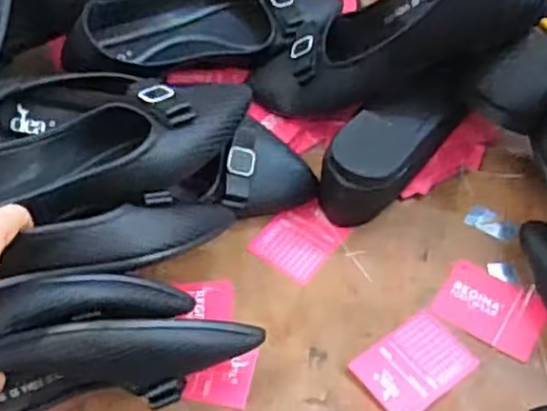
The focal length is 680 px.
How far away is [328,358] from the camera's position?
0.461m

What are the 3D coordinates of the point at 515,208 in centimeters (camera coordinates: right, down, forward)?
(19.1, 0.3, 53.8)

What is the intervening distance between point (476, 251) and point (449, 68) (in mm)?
142

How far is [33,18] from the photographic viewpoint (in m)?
0.623

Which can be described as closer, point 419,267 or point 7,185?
point 7,185

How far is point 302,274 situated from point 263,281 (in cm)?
3.0

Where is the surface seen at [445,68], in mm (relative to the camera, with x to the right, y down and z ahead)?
(133, -104, 534)

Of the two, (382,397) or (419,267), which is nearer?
(382,397)

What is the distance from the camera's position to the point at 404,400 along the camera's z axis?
17.19 inches

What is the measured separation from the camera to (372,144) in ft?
1.637

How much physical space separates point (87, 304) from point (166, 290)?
5.4 cm

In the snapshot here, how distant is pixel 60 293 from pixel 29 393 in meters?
0.079

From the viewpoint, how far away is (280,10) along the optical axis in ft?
2.023

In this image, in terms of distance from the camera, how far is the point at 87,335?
38.1 centimetres

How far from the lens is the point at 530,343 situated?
462 mm

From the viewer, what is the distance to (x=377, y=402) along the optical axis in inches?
17.26

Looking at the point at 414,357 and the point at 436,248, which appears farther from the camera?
the point at 436,248

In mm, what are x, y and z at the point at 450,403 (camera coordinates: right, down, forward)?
(116, 130, 438)

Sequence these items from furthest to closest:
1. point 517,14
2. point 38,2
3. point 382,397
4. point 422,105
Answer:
point 38,2 > point 422,105 > point 517,14 > point 382,397

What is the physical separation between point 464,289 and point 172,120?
0.787ft

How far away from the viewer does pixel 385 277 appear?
500mm

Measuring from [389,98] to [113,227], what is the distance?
10.23 inches

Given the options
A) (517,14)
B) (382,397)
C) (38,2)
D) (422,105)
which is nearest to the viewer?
(382,397)
